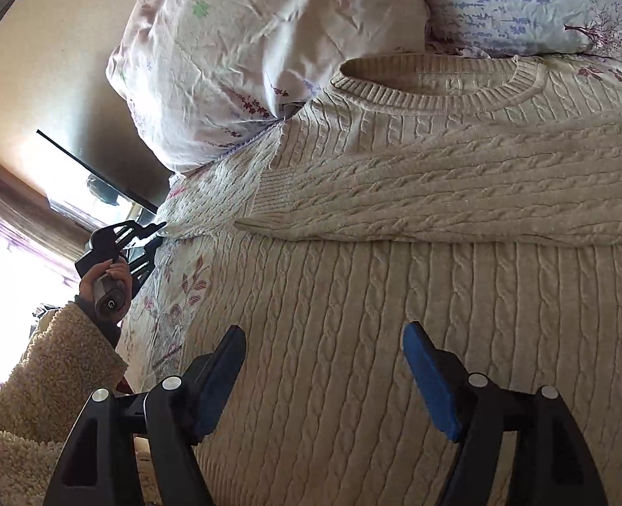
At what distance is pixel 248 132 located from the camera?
1.157 feet

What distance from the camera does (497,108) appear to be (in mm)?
161

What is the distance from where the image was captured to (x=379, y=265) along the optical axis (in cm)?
17.1

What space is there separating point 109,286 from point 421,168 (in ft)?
1.104

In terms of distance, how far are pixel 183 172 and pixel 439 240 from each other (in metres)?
0.472

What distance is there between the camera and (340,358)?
0.161m

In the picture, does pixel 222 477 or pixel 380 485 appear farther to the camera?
pixel 222 477

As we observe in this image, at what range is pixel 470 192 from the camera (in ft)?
0.500

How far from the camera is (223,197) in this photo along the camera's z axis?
0.352 meters

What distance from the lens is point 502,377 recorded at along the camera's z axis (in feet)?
0.334

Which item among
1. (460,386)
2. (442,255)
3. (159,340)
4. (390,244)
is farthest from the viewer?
(159,340)

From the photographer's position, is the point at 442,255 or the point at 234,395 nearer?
the point at 442,255

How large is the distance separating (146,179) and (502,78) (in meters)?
0.924

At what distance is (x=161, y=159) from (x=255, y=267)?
0.349 m

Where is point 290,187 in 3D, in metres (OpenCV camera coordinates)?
(-0.021, -0.064, 0.257)

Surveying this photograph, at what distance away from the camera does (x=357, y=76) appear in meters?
0.223

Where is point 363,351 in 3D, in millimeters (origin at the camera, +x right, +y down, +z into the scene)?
(31, 60, 154)

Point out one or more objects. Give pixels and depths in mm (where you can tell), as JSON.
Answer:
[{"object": "fluffy sleeve", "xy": [50, 367]}, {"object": "pillows", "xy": [238, 61], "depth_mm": 232}, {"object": "sweater", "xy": [369, 367], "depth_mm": 148}]
